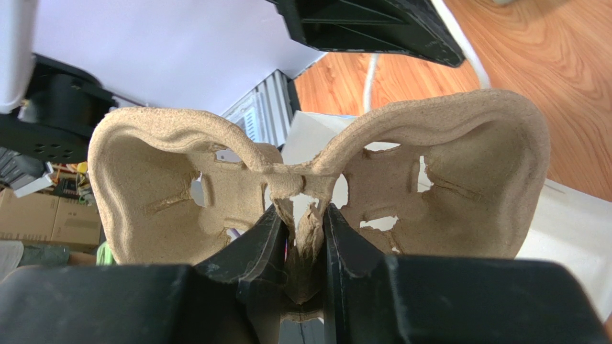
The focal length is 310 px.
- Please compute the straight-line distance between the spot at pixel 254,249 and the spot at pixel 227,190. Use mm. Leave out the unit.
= 77
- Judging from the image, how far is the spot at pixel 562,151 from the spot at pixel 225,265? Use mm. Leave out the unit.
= 424
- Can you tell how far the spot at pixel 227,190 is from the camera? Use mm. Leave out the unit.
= 158
